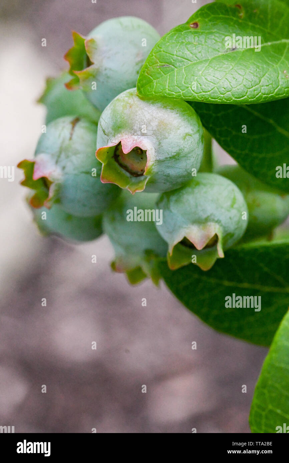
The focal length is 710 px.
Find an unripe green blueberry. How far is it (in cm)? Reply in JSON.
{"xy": [148, 143], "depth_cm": 7.9}
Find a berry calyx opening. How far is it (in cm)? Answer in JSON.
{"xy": [193, 246], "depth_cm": 8.9}
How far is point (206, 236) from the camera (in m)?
0.085
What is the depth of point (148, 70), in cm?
7.8
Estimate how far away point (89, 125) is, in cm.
8.9
